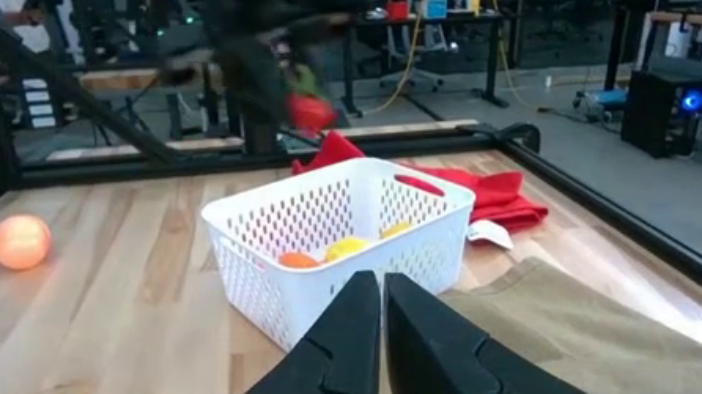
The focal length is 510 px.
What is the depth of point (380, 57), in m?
4.057
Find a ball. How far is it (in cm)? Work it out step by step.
Position in the image: (22, 237)
Edges: (1, 222), (40, 261)
Span in pixels = sqrt((40 - 1)^2 + (261 - 222)^2) = 55 px
Actual span: about 5.4 cm
Distance from the camera = focal length * actual span / span in pixels = 510 * 5.4 / 55 = 50.1 cm
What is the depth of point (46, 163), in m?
0.754
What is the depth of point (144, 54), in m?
1.815
